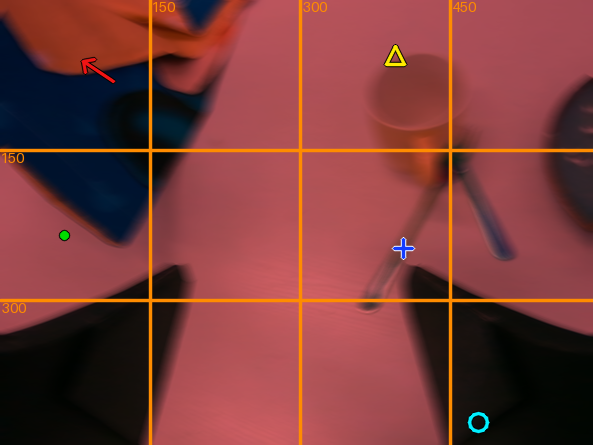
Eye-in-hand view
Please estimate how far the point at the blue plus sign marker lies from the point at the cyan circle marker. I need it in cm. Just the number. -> 28.2
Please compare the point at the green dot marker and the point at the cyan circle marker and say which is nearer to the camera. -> point at the cyan circle marker
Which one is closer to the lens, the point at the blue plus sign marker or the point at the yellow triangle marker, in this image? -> point at the blue plus sign marker
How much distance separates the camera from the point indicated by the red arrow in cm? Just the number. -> 41.8
